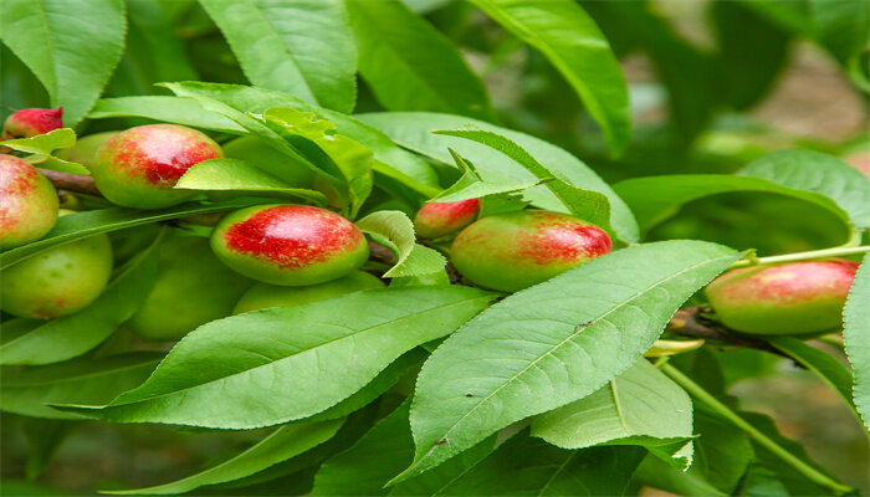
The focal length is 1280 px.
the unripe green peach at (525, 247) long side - 4 centimeters
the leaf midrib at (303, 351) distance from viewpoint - 33 centimeters
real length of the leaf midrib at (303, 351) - 10 centimeters
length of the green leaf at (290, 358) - 11 centimeters
